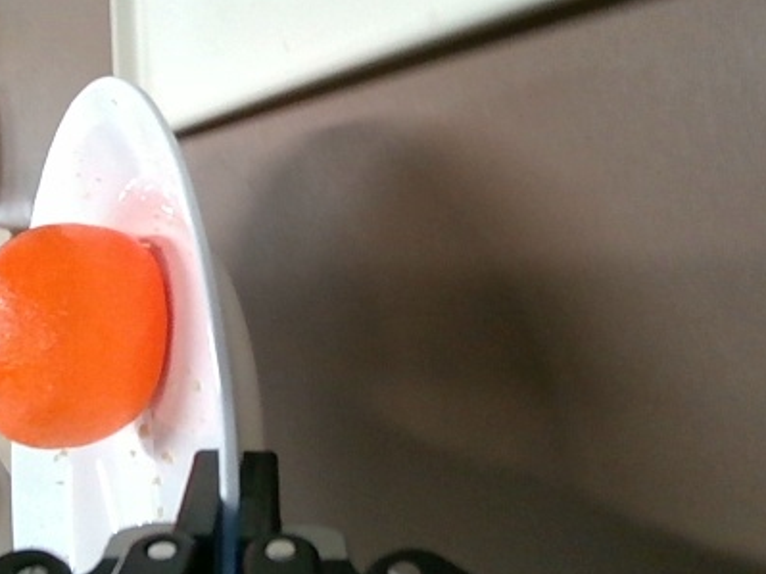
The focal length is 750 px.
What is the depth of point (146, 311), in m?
0.23
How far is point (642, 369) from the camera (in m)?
0.16
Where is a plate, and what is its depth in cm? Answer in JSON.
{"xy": [114, 171], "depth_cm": 25.1}
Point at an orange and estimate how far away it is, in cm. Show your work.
Location: (70, 325)
Opposite edges: (69, 225), (69, 446)
Apparent size = 446 - 225 = 221 px
Real size ≈ 6.7 cm
Depth = focal length · real size / apparent size = 750 · 6.7 / 221 = 22.7 cm
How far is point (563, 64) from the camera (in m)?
0.18
